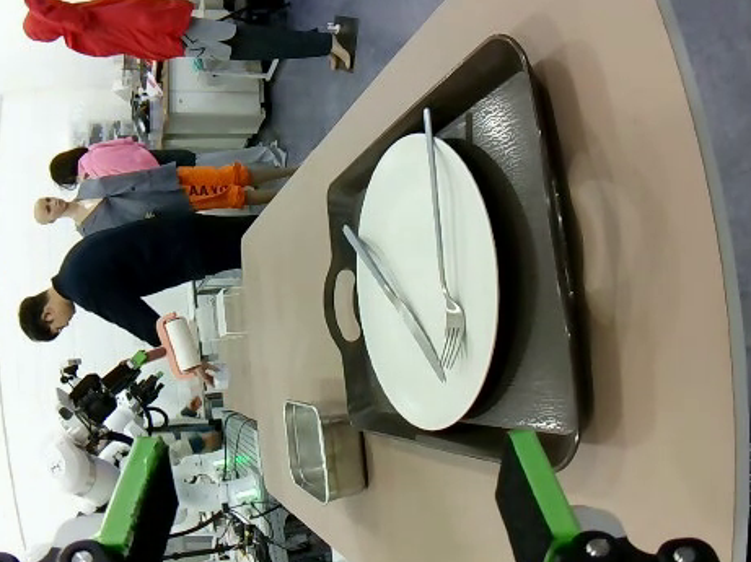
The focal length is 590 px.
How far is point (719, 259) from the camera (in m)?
0.255
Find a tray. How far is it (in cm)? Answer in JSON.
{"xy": [549, 253], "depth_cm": 37.7}
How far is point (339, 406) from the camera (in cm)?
79.9
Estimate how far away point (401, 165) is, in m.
0.523
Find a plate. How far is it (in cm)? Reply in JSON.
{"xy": [476, 266], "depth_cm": 42.8}
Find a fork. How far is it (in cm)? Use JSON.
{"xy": [439, 237], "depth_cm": 46.7}
